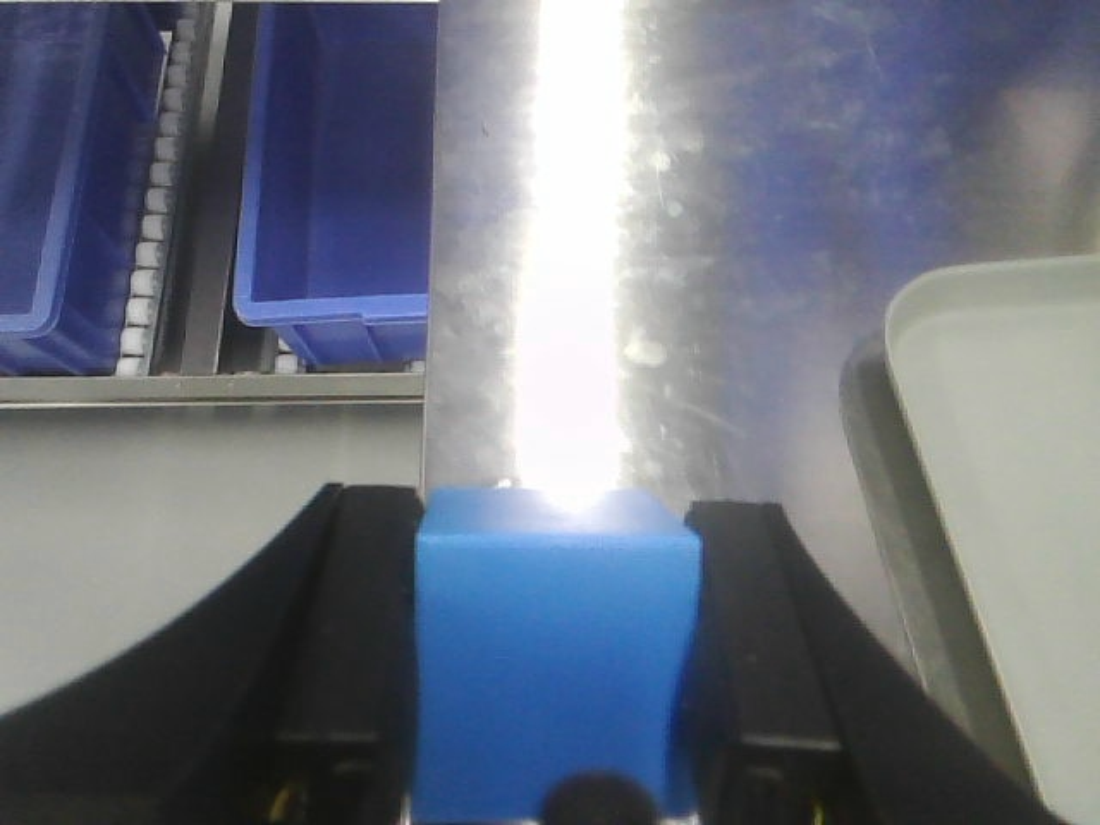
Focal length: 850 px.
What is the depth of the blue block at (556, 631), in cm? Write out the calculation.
True span ≈ 3.2 cm
Endpoints: (554, 784), (558, 508)
Span in the image = √((558 − 554)² + (784 − 508)²) = 276 px
Distance from the camera = focal length × true span ÷ span in the image = 850 × 3.2 ÷ 276 = 9.9 cm
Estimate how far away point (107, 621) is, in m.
0.974
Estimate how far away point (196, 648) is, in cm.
7.8
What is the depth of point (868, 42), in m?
0.367
